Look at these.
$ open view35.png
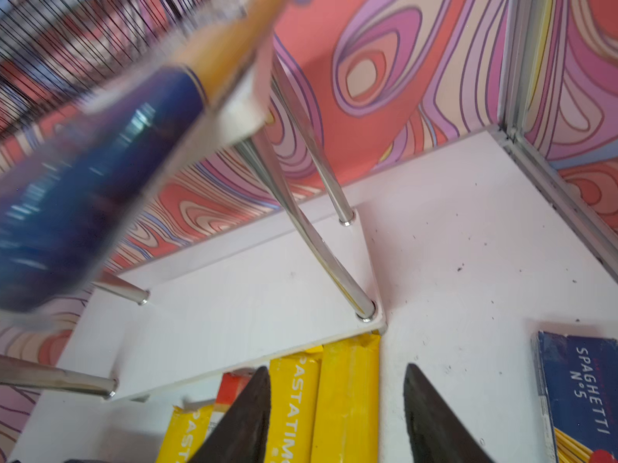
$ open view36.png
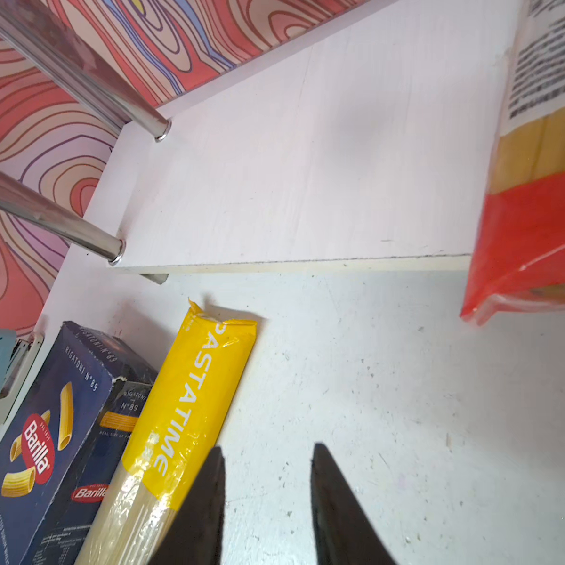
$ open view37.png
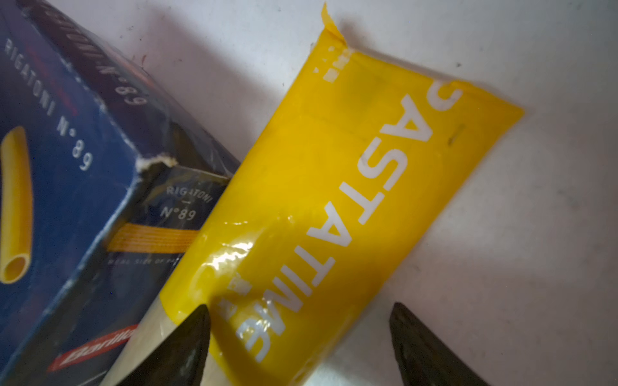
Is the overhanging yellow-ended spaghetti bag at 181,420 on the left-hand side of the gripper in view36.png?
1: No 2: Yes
2
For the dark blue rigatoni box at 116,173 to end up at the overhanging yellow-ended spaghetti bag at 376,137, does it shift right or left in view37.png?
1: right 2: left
1
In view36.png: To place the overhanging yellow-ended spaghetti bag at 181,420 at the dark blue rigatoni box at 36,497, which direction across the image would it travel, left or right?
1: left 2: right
1
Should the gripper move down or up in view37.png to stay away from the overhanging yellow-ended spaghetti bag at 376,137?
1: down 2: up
1
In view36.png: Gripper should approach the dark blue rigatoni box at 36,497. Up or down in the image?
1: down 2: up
1
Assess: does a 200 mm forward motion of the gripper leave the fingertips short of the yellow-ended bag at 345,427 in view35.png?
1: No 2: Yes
1
